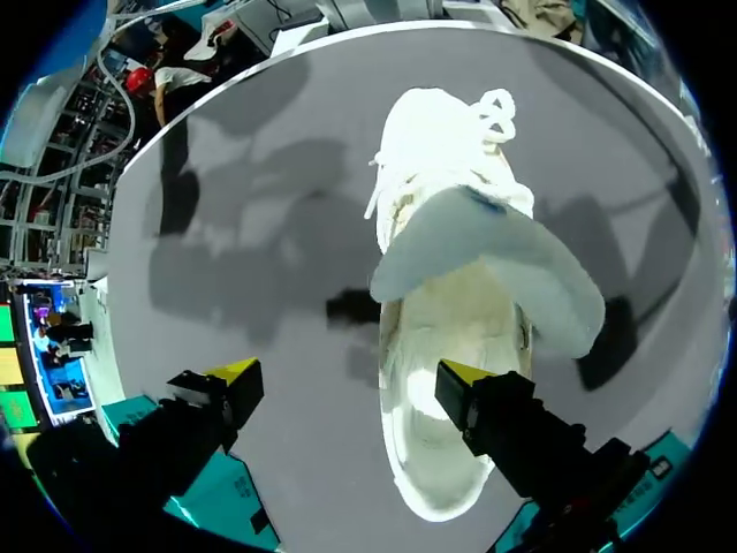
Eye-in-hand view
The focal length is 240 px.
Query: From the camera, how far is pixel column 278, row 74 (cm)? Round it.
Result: I'd say 25 cm.
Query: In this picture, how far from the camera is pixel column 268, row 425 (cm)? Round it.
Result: 24 cm from the camera.
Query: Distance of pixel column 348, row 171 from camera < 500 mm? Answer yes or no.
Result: yes
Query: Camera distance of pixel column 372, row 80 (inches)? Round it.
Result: It's roughly 8 in from the lens.
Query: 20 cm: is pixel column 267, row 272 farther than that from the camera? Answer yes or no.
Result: yes
